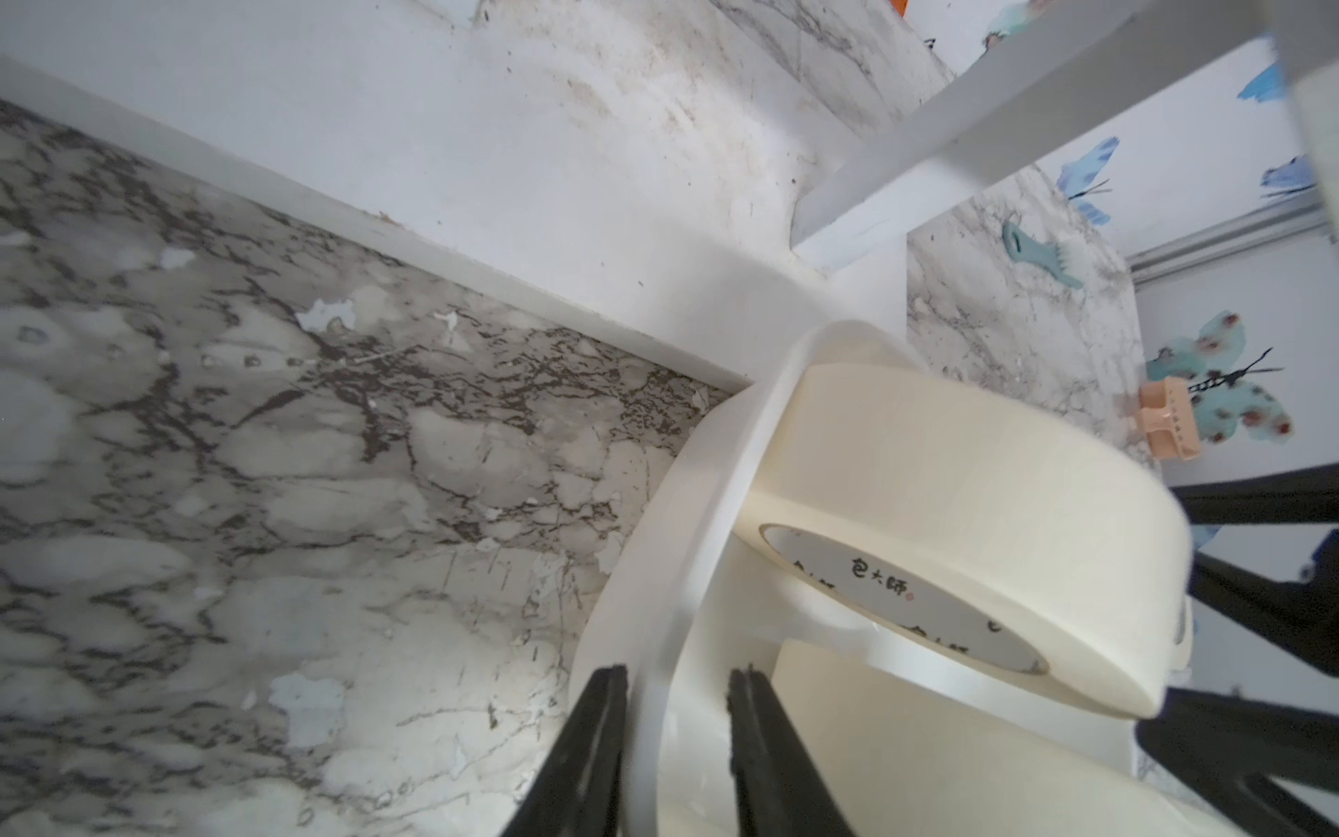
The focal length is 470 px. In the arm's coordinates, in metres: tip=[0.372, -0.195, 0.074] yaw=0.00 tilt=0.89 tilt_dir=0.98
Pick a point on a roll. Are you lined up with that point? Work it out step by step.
Roll: at (950, 510)
Going straight down, the gripper lands at: (563, 644)
Gap right in the image ≈ 0.037 m
Gap up in the image ≈ 0.033 m
Image right, in the arm's axes = (cos(yaw), sin(yaw)) = (cos(0.00), sin(0.00)) = (1.000, 0.000)
Image up, in the arm's axes = (-sin(yaw), cos(yaw)) = (0.000, 1.000)
Move = gap right * image right + gap up * image up = 0.037 * (1.000, 0.000) + 0.033 * (0.000, 1.000) = (0.037, 0.033) m
New position = tip + move = (0.372, -0.195) + (0.037, 0.033) = (0.409, -0.162) m
Length of the move = sqrt(0.037^2 + 0.033^2) = 0.050 m
Lined up (within 0.02 m)? 0.050 >= 0.02, so no
